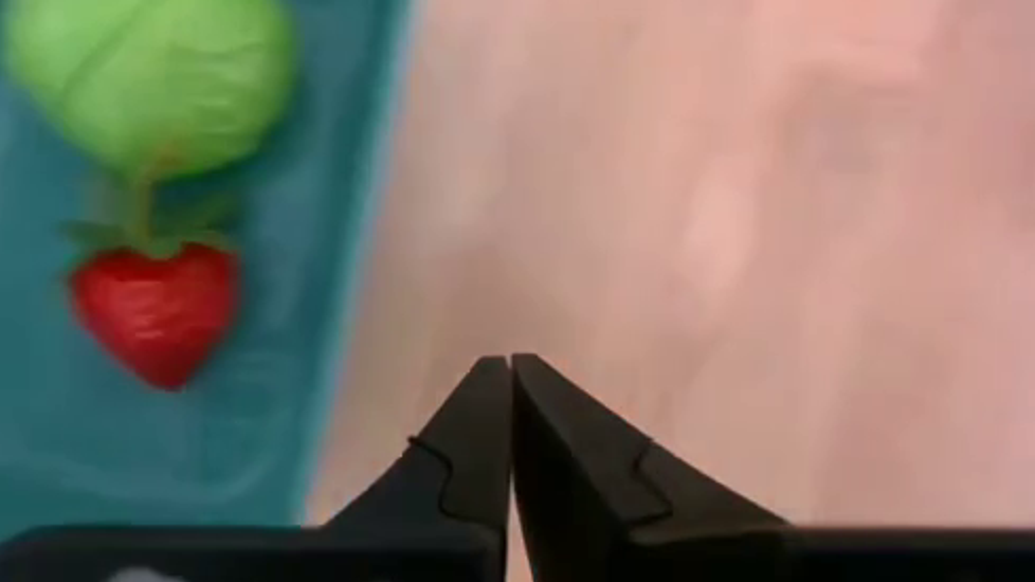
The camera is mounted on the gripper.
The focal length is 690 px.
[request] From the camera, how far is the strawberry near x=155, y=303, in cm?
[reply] The strawberry near x=155, y=303 appears at a camera distance of 14.0 cm.
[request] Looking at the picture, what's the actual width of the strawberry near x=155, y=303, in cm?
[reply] A grasp on the strawberry near x=155, y=303 requires a jaw opening of about 3.0 cm.
